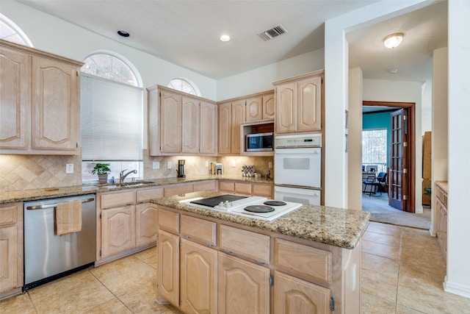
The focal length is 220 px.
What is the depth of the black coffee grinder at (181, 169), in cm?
420.3
